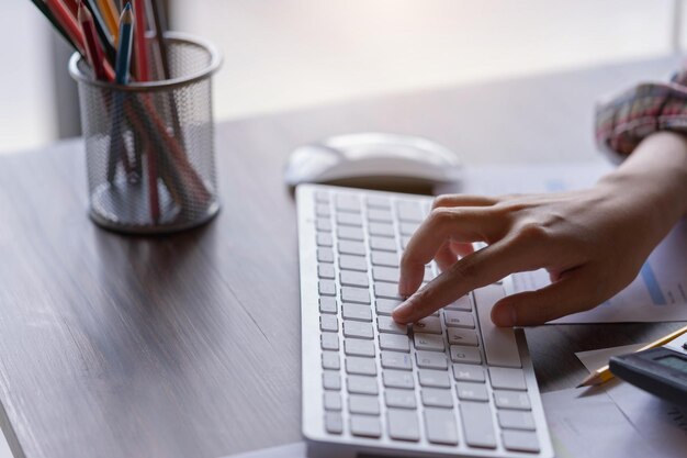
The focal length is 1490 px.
I'm curious how wide the mesh pencil cup is.
Answer: 8.2 cm.
Depth of the computer mouse at x=374, y=162 from the viewer?
Answer: 100.8 cm.
How long would a straight line from the computer mouse at x=374, y=162 to the calculator at x=656, y=370 be?
Answer: 30.5 cm.
